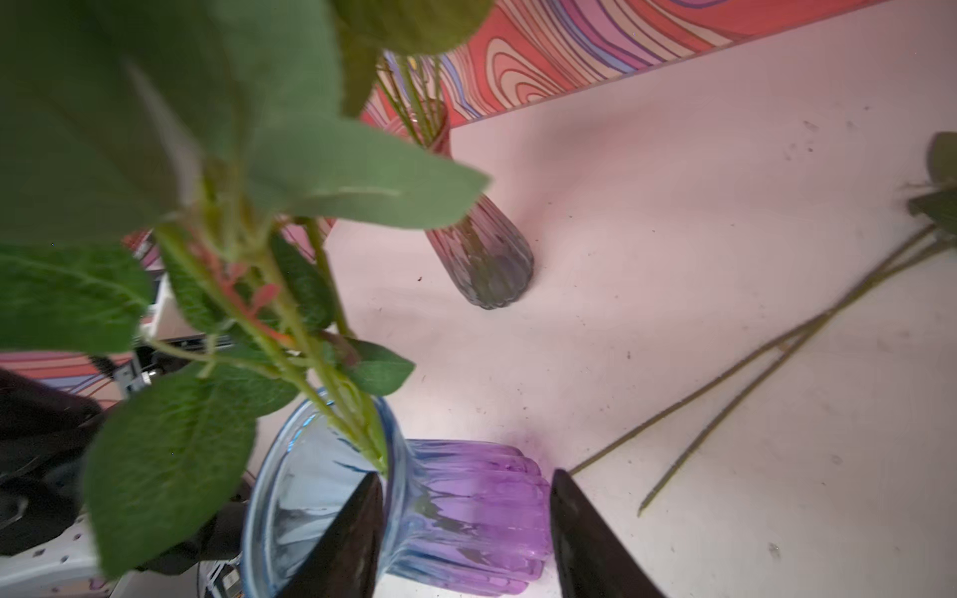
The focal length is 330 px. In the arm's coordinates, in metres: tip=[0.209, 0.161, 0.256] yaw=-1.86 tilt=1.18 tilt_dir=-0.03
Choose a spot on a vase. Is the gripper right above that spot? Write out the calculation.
Vase: at (483, 534)
Going straight down, the gripper lands at: (614, 535)
Offset right in the picture ≈ -0.068 m
Offset up in the picture ≈ -0.002 m
Picture right, in the arm's axes = (cos(yaw), sin(yaw)) = (cos(-1.86), sin(-1.86)) = (-0.285, -0.958)
Picture up, in the arm's axes = (-sin(yaw), cos(yaw)) = (0.958, -0.285)
Move = offset right * picture right + offset up * picture up = -0.068 * (-0.285, -0.958) + (-0.002) * (0.958, -0.285) = (0.017, 0.066) m
Target = tip + move = (0.209, 0.161) + (0.017, 0.066) = (0.226, 0.227) m
Length of the move = sqrt(0.017^2 + 0.066^2) = 0.068 m
Lined up (within 0.02 m)? 0.068 >= 0.02, so no
